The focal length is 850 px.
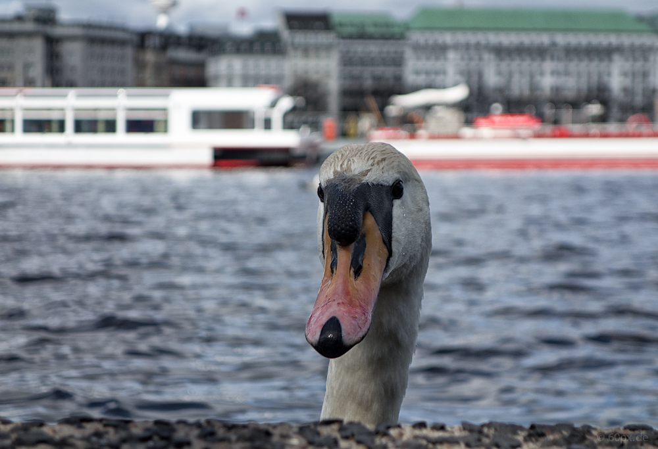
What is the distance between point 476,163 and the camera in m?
39.0

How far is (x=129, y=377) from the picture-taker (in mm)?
6023

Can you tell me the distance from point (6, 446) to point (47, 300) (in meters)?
6.66

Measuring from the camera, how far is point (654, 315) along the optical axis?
8.09 metres

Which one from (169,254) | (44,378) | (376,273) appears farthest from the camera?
(169,254)

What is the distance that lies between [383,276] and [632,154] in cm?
3886

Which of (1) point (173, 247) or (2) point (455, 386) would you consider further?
(1) point (173, 247)

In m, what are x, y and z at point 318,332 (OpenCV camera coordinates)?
(-0.03, 0.30, 2.34)

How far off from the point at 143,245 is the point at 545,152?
29.0 meters

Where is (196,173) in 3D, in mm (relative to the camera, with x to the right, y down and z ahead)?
(-5468, -2089, 34875)

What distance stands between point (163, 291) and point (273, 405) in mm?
4174

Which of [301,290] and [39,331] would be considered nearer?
[39,331]

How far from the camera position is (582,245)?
13570mm

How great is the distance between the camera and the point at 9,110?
127 feet

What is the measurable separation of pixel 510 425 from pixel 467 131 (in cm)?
4170

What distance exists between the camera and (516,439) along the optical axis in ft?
8.20

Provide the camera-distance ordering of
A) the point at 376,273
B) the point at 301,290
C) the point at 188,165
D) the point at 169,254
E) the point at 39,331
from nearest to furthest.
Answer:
1. the point at 376,273
2. the point at 39,331
3. the point at 301,290
4. the point at 169,254
5. the point at 188,165

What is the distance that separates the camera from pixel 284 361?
6.49m

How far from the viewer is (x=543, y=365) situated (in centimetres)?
644

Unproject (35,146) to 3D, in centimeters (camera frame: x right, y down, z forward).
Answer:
(-1312, -350, 3784)

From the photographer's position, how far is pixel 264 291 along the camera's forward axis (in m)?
9.29

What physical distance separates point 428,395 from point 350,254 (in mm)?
3371

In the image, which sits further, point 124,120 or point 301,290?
point 124,120
